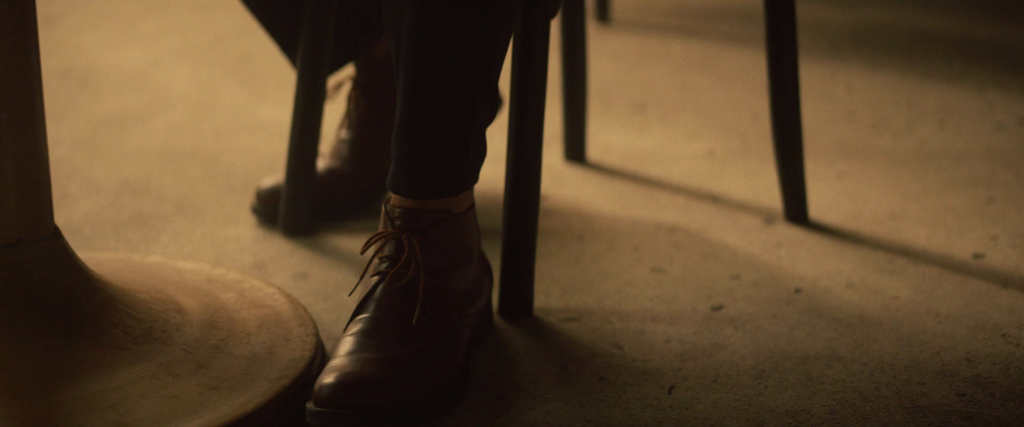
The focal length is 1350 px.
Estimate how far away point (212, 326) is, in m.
1.396
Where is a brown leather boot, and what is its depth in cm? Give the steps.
Location: (351, 150)
Edges: (274, 223), (393, 72)
Apparent span = √((393 − 274)² + (223 − 72)²) = 192 px
Real span ≈ 26.1 cm
Depth = focal length × real span / apparent span = 1350 × 26.1 / 192 = 183.5 cm
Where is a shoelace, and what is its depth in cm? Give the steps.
Location: (404, 257)
Edges: (374, 233), (422, 304)
Apparent span = √((422 − 374)² + (304 − 233)²) = 86 px
Real span ≈ 8.7 cm
Depth = focal length × real span / apparent span = 1350 × 8.7 / 86 = 136.6 cm
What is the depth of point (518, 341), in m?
1.508
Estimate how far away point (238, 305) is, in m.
1.446
